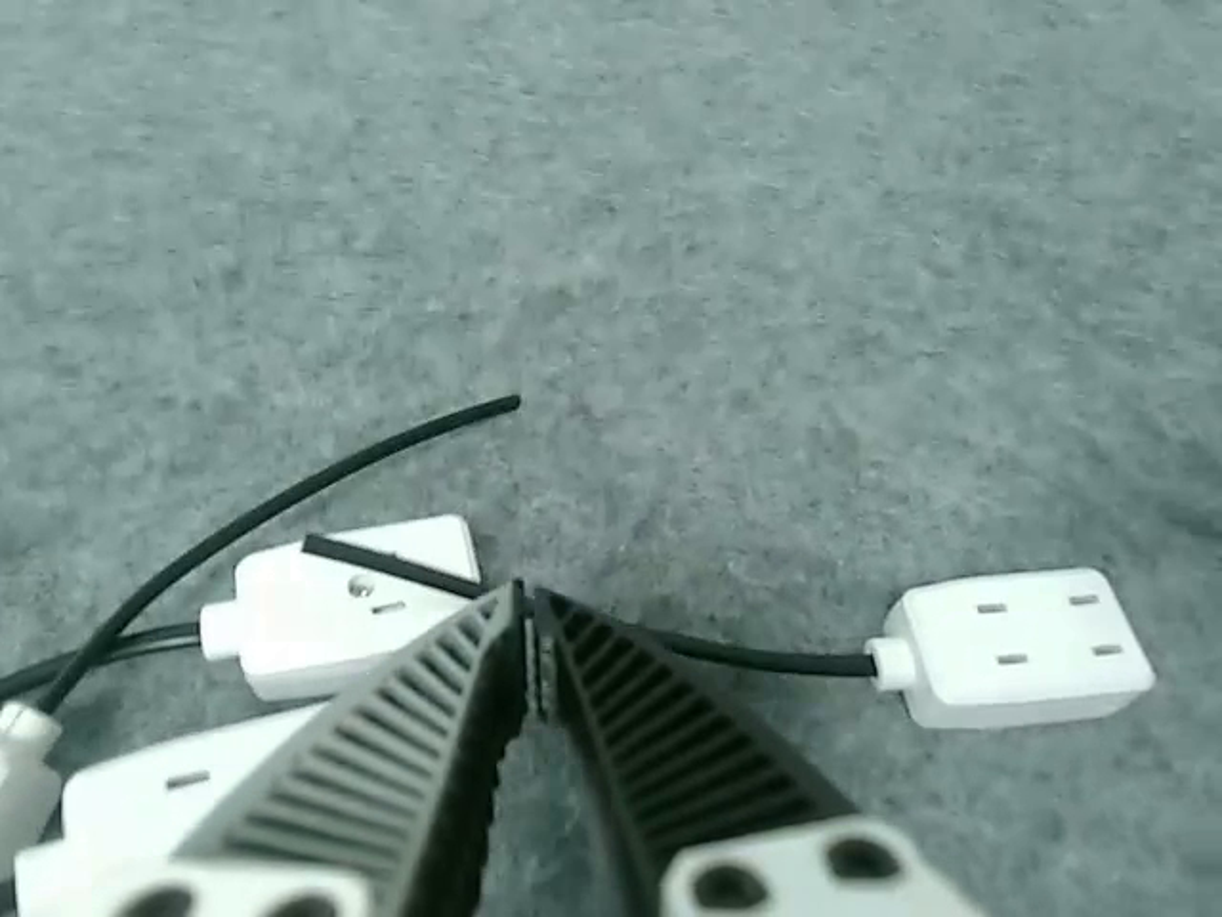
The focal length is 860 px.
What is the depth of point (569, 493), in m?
0.206
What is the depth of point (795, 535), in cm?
20.5
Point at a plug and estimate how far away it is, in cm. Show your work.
Pixel: (1020, 648)
Endpoints: (874, 662), (1137, 638)
Apparent size = √((1137 - 874)² + (662 - 638)²) = 264 px
Actual size ≈ 5.5 cm
Distance from the camera = focal length · actual size / apparent size = 860 · 5.5 / 264 = 17.9 cm
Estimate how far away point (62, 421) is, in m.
0.210
